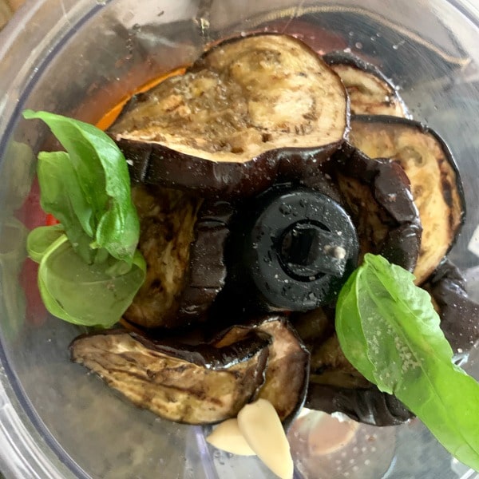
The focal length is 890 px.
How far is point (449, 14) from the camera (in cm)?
39.3
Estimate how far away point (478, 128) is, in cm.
41.0
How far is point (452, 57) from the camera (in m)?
0.404
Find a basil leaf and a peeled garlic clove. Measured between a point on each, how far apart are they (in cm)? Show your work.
Basil leaf: pixel (96, 185), depth ≈ 29.9 cm
Peeled garlic clove: pixel (230, 438), depth ≈ 34.2 cm
Gap in the image plane ≈ 10.4 cm
Depth gap = 34.2 - 29.9 = 4.3 cm
Total distance = √(gap in the image plane² + depth gap²) = √(10.4² + 4.3²) = 11.3 cm
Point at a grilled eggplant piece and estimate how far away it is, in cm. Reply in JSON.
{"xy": [236, 118], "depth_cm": 31.7}
